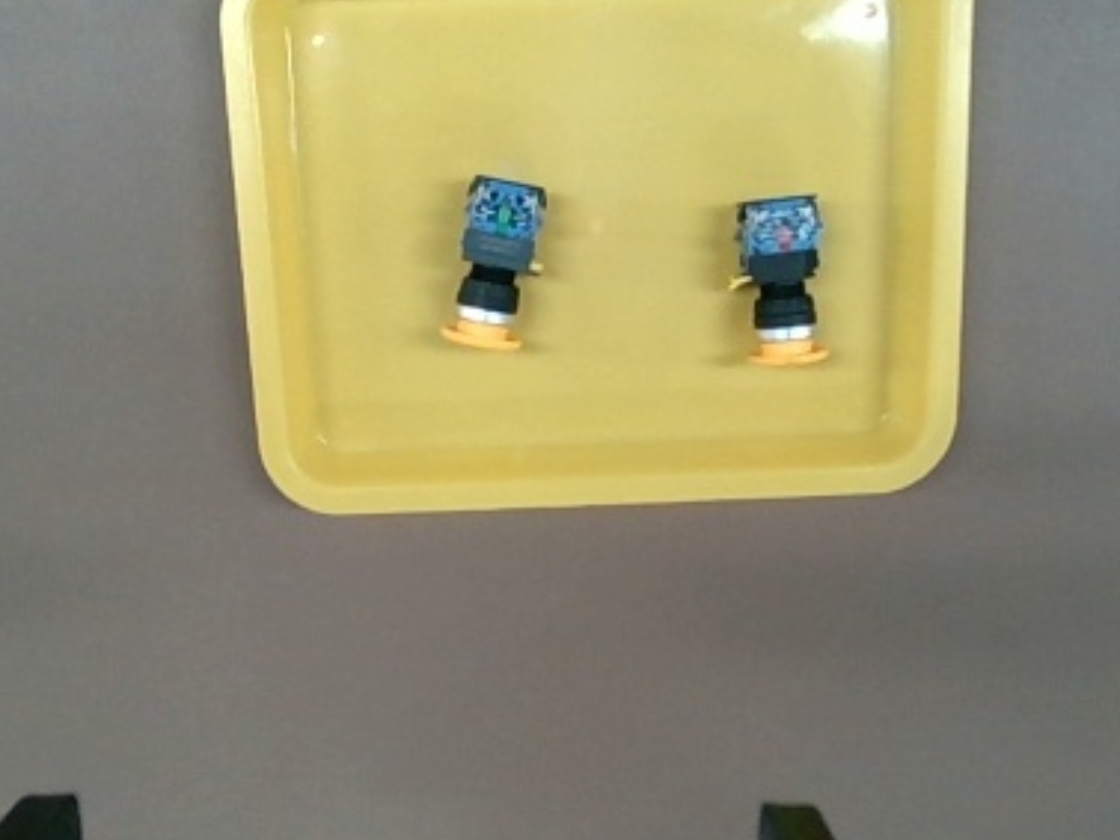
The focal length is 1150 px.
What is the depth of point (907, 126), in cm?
53.7
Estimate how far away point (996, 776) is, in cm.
61.2
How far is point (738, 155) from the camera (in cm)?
54.6
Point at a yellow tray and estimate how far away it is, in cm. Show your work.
Location: (666, 72)
Edges: (240, 229), (965, 198)
Span in pixels = sqrt((965 - 240)^2 + (229 - 198)^2) = 726 px
Physical span: about 33.4 cm
Distance = focal length * physical span / span in pixels = 1150 * 33.4 / 726 = 52.9 cm
